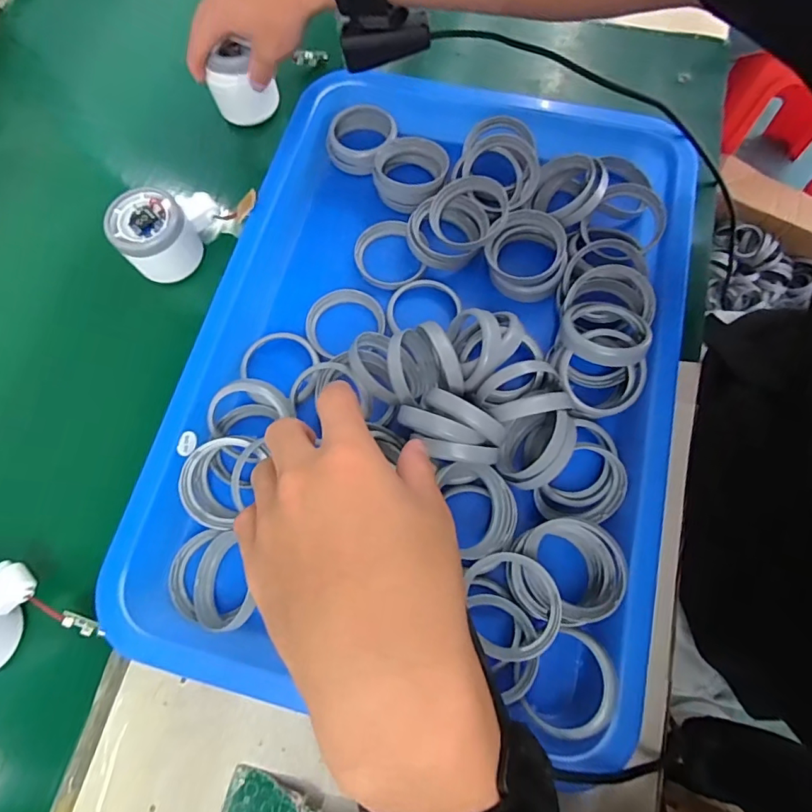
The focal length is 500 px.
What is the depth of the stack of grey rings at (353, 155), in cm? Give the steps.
Edge pixels: (361, 104), (361, 176)
Actual span ≈ 6.3 cm
Apparent span = 176 - 104 = 72 px
Distance from the camera = focal length · actual span / apparent span = 500 · 6.3 / 72 = 43.8 cm
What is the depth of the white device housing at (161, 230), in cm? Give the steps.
Edge pixels: (105, 236), (217, 236)
Actual span ≈ 9.4 cm
Apparent span = 217 - 105 = 112 px
Distance from the camera = focal length · actual span / apparent span = 500 · 9.4 / 112 = 42.0 cm
